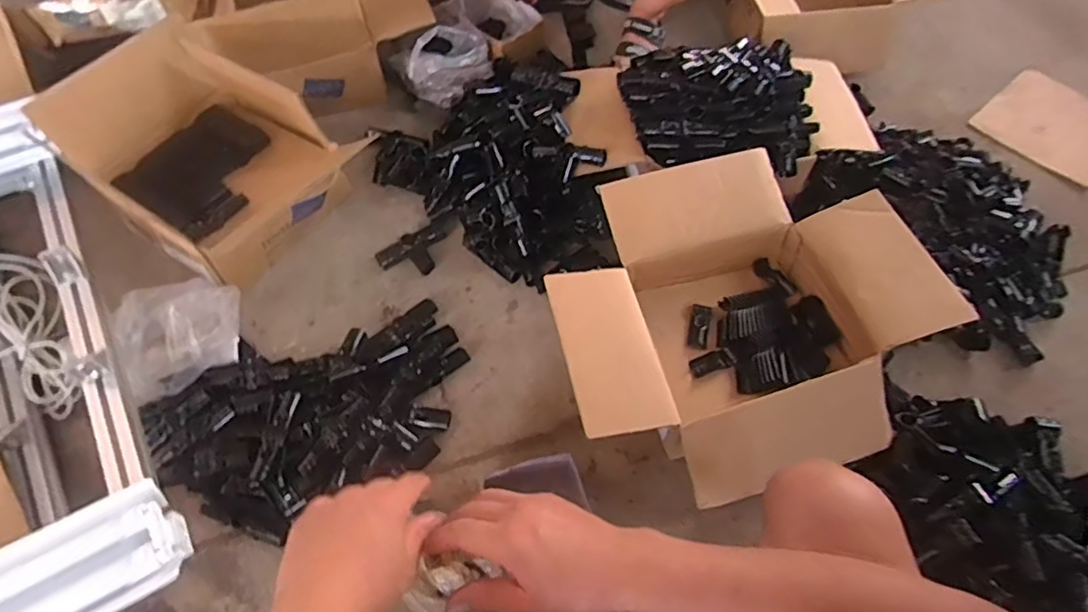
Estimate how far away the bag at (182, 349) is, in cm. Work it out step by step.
Opposite edges: (111, 332), (240, 332)
Real size ≈ 19.6 cm
Apparent size = 240 - 111 = 129 px
Focal length ≈ 600 px
Distance from the camera = focal length · real size / apparent size = 600 · 19.6 / 129 = 91.2 cm
